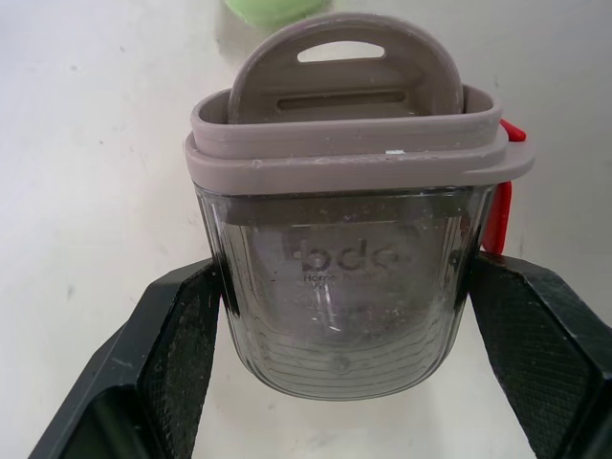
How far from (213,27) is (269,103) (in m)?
0.101

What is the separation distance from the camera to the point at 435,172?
0.222ft

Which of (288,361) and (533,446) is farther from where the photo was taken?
(288,361)

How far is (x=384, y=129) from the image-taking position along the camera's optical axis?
6.6cm

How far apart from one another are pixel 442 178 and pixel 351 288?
0.105 ft

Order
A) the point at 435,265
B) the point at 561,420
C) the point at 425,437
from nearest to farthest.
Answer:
the point at 561,420
the point at 435,265
the point at 425,437

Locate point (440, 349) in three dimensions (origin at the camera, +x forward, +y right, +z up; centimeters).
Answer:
(10.0, 3.5, -3.2)

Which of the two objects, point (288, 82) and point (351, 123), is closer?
point (351, 123)

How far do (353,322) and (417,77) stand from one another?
5.9cm

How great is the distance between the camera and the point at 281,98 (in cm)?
9.1

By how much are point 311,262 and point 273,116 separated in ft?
0.123

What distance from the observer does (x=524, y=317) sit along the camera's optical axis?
7.2 cm

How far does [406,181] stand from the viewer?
0.069 metres

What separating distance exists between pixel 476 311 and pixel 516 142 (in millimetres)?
43

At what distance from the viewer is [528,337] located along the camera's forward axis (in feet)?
0.231

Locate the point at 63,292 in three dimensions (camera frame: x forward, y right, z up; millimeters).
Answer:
(169, -110, -28)

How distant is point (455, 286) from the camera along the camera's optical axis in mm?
91

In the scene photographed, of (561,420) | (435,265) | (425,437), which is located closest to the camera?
(561,420)

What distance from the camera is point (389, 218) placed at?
7.6 cm

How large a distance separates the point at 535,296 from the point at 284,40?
0.073m

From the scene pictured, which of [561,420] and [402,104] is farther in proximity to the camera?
[402,104]

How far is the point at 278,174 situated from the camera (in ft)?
0.223

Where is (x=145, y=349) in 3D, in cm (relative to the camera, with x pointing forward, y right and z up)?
(6.0, -2.6, -1.9)
